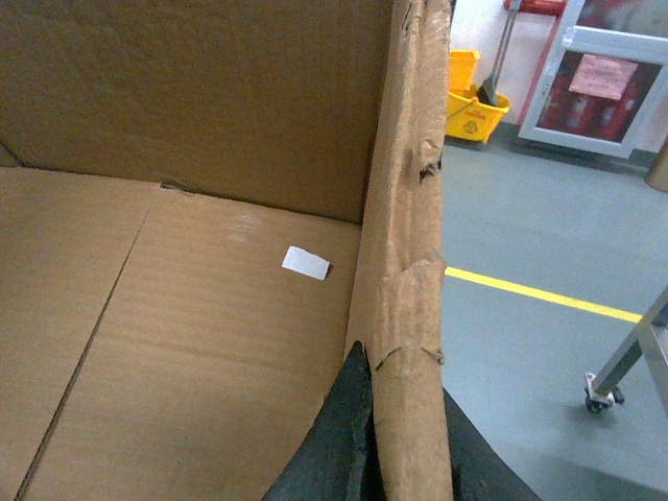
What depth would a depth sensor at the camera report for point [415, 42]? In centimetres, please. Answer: 10.7 cm.
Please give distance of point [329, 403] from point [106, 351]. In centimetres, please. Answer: 22.9 cm.
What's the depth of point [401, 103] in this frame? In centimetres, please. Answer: 10.4 cm.
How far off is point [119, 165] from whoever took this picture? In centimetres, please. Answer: 30.3 cm.
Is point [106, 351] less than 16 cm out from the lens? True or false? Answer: False.
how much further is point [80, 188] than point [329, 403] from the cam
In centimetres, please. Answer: 23.6 cm.
